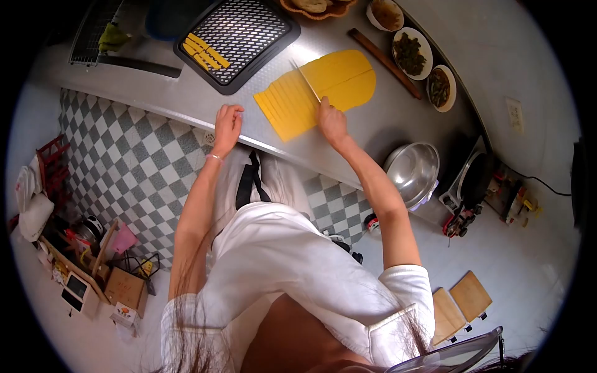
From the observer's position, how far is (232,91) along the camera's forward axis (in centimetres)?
41.8

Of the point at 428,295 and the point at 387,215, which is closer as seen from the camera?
the point at 428,295

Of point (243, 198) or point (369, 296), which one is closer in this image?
point (369, 296)

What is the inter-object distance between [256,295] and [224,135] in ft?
1.154

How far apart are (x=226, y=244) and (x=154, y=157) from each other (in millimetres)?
1276

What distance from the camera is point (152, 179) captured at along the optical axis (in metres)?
1.237

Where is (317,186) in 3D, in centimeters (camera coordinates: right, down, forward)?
(16.9, -0.5, 152.4)

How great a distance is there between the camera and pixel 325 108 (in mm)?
425

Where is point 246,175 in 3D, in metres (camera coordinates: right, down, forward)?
(-0.128, -0.030, 0.488)

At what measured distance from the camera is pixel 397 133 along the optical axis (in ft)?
1.965

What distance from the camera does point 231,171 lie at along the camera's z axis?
1.787 ft

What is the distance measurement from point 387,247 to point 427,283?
0.101 meters

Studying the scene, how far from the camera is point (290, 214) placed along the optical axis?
396 mm

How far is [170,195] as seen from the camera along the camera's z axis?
4.326 ft

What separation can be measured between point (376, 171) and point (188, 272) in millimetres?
402

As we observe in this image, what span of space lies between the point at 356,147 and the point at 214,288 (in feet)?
1.217

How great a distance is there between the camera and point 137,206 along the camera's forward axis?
133.3cm

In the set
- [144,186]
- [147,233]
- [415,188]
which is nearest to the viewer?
[415,188]

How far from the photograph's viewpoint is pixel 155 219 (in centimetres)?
145.2

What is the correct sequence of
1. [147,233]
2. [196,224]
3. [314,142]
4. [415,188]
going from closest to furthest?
[196,224], [314,142], [415,188], [147,233]

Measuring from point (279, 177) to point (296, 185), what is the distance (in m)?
0.053

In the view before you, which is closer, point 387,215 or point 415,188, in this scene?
point 387,215

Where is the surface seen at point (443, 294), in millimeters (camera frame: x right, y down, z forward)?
(1015, 741, 862)
